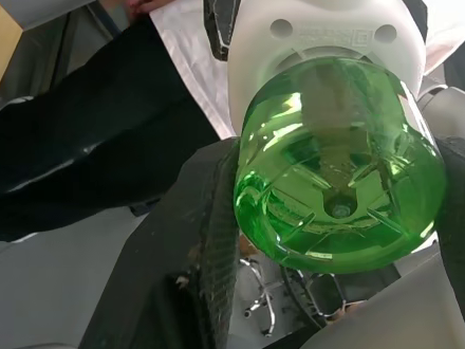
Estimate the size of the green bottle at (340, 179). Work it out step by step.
True span: about 4.5 cm
Endpoints: (330, 272), (355, 59)
Span in the image = sqrt((355 - 330)^2 + (272 - 59)^2) = 214 px
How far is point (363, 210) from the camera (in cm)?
8.2
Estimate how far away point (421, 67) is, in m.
0.112
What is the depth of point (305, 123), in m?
0.077
